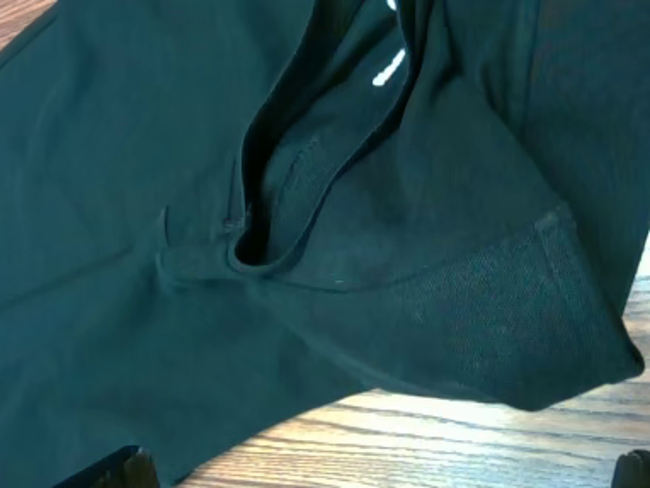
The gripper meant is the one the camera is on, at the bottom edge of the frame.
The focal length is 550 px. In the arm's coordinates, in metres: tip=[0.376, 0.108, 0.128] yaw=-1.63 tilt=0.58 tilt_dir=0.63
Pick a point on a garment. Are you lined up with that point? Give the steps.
Garment: at (276, 194)
Going straight down, the gripper lands at: (490, 389)
Gap right in the image: about -0.083 m
Gap up in the image: about 0.067 m
Image right, in the arm's axes = (cos(yaw), sin(yaw)) = (cos(-1.63), sin(-1.63)) = (-0.059, -0.998)
Image up, in the arm's axes = (-sin(yaw), cos(yaw)) = (0.998, -0.059)
Move = gap right * image right + gap up * image up = -0.083 * (-0.059, -0.998) + 0.067 * (0.998, -0.059) = (0.072, 0.079) m
Target = tip + move = (0.376, 0.108) + (0.072, 0.079) = (0.448, 0.187) m
Distance to move = sqrt(0.072^2 + 0.079^2) = 0.107 m
Lined up (within 0.02 m)? 0.107 >= 0.02, so no
